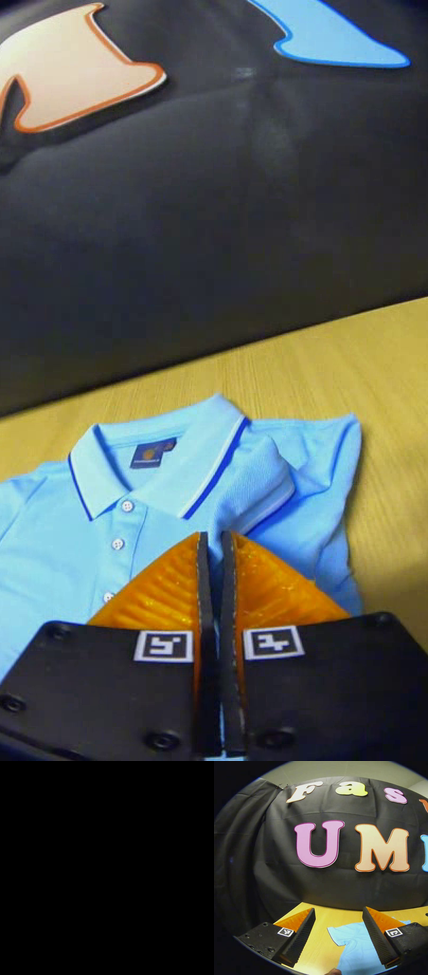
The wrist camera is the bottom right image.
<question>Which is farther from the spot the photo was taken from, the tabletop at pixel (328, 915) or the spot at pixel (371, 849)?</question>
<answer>My answer is the tabletop at pixel (328, 915).</answer>
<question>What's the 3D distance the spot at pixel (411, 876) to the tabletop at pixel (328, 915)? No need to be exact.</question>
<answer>About 57 centimeters.</answer>
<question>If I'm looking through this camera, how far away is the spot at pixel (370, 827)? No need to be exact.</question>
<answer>The camera is 42 centimeters from the spot at pixel (370, 827).</answer>
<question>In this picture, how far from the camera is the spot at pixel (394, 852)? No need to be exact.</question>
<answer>Approximately 39 centimeters.</answer>
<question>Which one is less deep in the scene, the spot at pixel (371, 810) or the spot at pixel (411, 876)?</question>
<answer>The spot at pixel (411, 876) is closer.</answer>
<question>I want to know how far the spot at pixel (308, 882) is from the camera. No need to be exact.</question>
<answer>Estimated at 58 centimeters.</answer>
